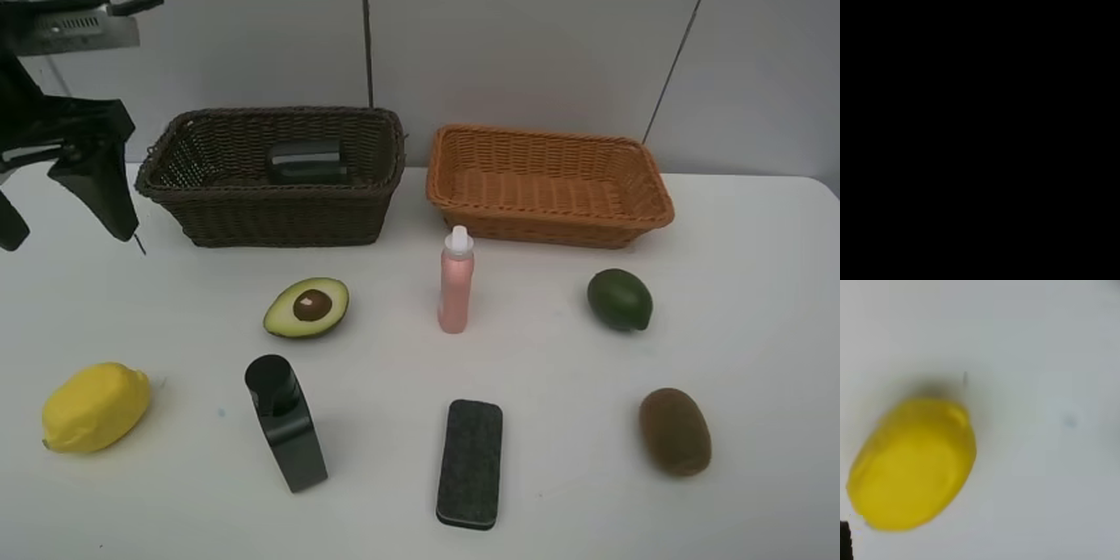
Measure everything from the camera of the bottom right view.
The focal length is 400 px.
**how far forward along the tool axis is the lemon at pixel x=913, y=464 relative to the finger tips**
Around 10.9 cm forward.

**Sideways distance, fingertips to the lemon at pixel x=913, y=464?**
Roughly 4.8 cm left.

